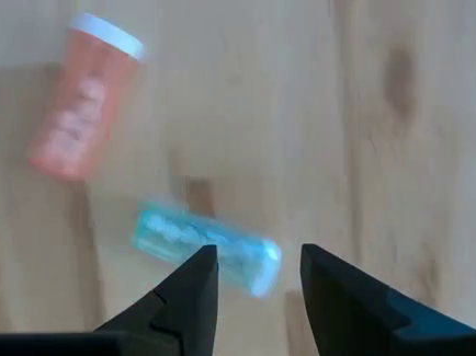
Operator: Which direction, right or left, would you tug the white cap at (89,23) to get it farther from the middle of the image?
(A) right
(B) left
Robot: B
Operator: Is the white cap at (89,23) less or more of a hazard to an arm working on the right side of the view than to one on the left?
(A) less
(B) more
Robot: A
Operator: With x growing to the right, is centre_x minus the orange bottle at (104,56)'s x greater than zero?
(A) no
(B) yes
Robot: B
